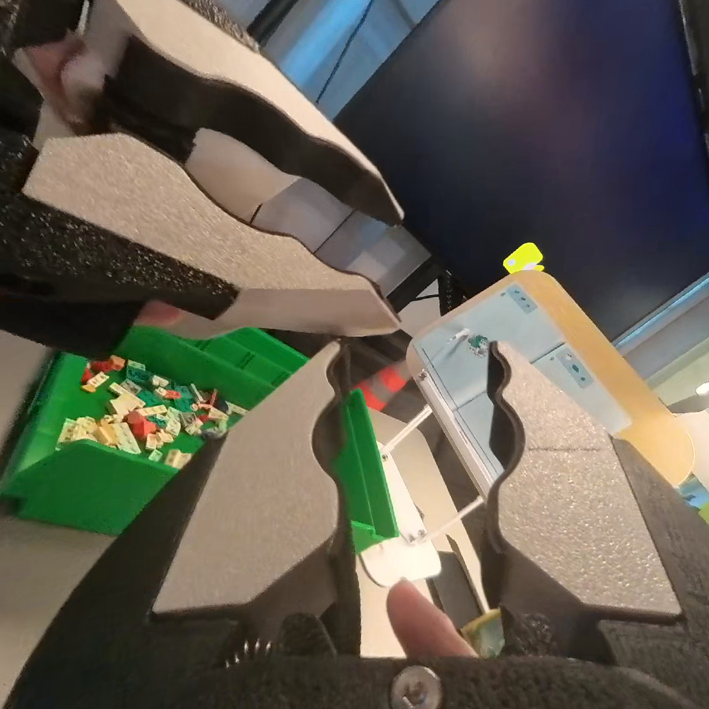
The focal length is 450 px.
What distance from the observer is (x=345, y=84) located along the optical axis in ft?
8.50

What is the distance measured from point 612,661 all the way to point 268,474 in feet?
0.20

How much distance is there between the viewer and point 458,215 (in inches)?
59.21

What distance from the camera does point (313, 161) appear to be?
0.15m

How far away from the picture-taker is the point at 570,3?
114.8cm

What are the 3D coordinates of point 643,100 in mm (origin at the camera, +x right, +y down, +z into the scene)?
(920, -793, 1341)

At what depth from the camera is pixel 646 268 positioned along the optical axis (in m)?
1.83

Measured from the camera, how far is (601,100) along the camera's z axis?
1.32 m

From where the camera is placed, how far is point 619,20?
118.8cm

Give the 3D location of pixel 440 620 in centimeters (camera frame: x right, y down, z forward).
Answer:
(2.5, 7.4, 11.7)

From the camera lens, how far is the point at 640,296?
1.95 m

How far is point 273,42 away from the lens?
7.869ft

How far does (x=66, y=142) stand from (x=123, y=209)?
14mm

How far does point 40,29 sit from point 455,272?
1.64 meters

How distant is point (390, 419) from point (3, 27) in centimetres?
77.3

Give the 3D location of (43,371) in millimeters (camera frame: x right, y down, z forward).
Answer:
(-253, 18, 422)
